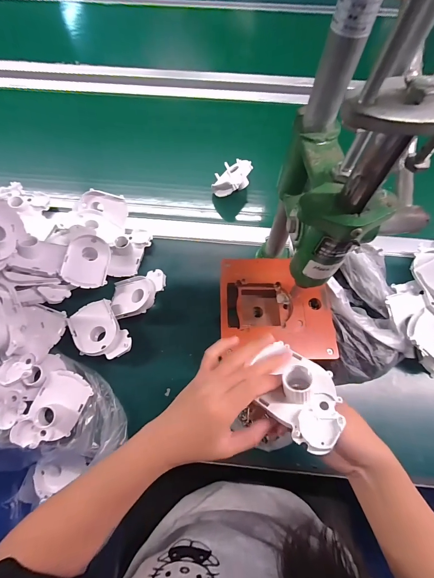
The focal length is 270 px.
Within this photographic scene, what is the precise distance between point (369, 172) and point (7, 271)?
476 mm

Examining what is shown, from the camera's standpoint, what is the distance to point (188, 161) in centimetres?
173.1

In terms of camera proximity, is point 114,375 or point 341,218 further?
point 114,375

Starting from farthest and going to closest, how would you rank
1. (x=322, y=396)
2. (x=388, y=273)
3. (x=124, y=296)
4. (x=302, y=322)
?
(x=388, y=273) → (x=124, y=296) → (x=302, y=322) → (x=322, y=396)

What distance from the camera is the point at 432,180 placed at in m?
0.85

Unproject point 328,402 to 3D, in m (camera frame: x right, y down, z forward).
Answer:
(0.100, 0.101, 0.244)

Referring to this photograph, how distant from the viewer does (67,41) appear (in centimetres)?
107.8

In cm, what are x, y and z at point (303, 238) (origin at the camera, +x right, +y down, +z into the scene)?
(7.7, -4.5, 24.4)

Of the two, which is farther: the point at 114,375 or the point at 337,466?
the point at 114,375

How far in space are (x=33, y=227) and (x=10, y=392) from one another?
0.28 m

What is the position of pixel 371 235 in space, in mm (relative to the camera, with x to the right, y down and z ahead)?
(142, -49, 250)

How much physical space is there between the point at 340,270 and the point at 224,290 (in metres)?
0.22

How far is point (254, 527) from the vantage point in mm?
345

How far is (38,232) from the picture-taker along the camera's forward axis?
0.49 metres

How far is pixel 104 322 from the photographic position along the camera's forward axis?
41.1 cm

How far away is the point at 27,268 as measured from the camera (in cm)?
40.2

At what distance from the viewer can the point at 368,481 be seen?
26.7 centimetres

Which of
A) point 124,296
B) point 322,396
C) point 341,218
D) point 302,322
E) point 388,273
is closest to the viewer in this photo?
point 341,218

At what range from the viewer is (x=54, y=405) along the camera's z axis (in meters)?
0.36

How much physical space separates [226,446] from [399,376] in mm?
308

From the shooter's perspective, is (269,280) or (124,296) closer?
(269,280)

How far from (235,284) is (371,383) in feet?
0.81

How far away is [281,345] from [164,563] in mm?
226
